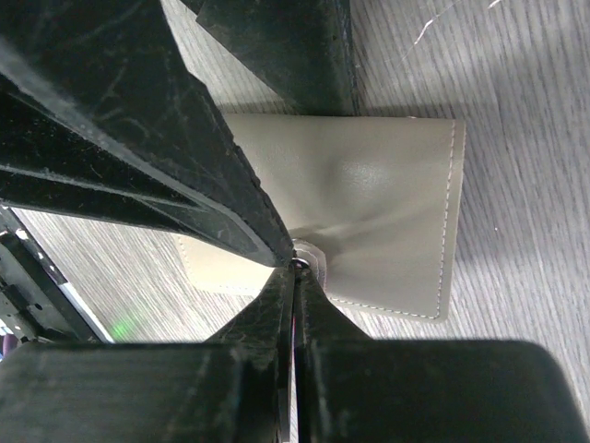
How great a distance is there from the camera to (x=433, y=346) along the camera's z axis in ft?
0.112

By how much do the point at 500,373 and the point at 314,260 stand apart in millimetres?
103

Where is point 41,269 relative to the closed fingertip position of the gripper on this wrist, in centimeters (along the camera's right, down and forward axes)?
(-16.0, 1.0, 10.5)

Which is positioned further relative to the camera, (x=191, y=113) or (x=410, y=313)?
(x=410, y=313)

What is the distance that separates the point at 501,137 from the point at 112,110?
0.118m

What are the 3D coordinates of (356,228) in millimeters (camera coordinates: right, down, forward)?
(20, 2, 131)

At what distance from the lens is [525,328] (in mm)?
157

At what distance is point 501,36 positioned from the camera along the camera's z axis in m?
0.113

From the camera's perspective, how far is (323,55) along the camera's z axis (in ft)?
0.367

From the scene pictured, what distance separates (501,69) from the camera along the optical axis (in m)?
0.117

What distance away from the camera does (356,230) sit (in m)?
0.131

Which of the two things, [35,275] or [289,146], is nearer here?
[289,146]

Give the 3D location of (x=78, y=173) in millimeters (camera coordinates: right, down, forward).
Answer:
(-42, -9, 77)

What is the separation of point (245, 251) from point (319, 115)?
5.4cm

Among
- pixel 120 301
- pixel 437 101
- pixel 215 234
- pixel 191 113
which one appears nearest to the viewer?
pixel 191 113

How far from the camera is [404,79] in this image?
0.127 m

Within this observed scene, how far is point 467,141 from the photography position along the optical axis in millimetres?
130

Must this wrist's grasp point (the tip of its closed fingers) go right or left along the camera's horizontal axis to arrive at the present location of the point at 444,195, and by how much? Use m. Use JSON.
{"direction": "right", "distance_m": 0.045}

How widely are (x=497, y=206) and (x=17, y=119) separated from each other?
0.138 meters

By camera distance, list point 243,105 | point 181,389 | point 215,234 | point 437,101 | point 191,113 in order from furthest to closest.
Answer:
point 243,105
point 437,101
point 215,234
point 191,113
point 181,389

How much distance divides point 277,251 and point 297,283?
0.78 inches

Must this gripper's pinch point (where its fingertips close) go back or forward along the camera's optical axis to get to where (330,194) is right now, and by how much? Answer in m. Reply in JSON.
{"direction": "back", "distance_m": 0.019}

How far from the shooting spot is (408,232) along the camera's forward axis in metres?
0.125

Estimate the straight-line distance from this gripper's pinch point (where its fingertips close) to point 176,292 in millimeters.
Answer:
98

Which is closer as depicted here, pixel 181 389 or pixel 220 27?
pixel 181 389

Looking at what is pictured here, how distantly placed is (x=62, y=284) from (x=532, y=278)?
0.862 ft

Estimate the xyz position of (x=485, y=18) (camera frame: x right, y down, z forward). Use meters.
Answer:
(0.054, -0.057, 0.112)
